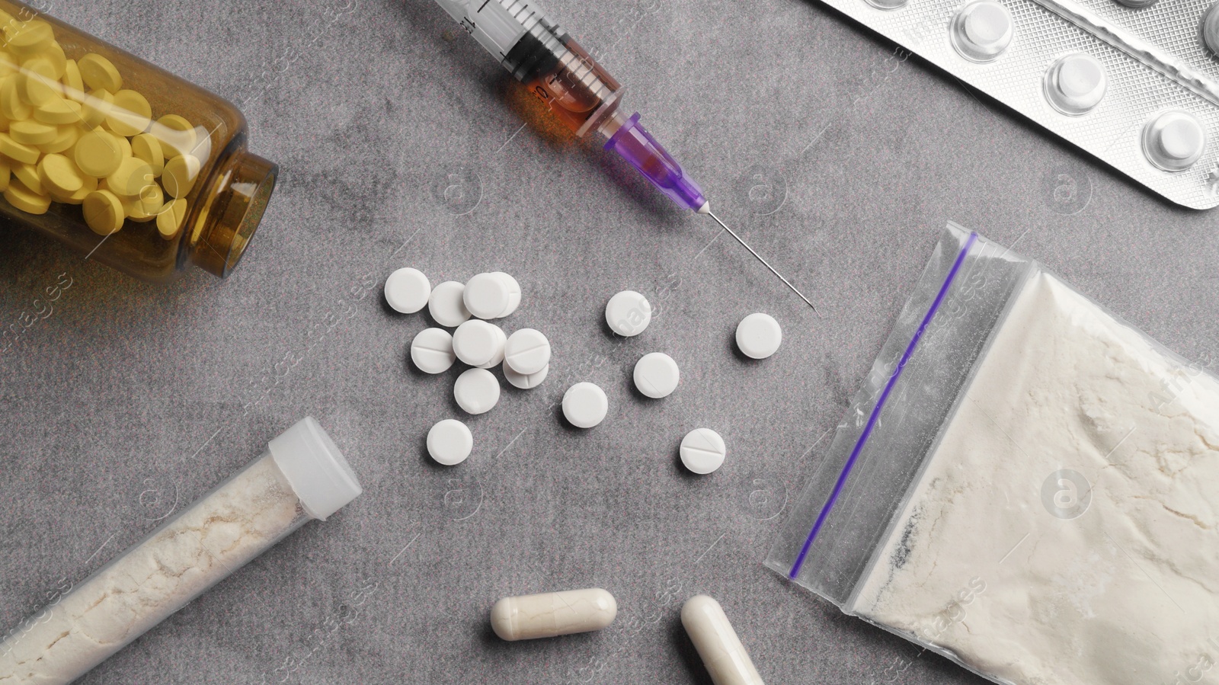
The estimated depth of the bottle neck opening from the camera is 0.13 m.
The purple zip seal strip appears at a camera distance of 0.15 m.
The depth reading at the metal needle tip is 0.15 m.
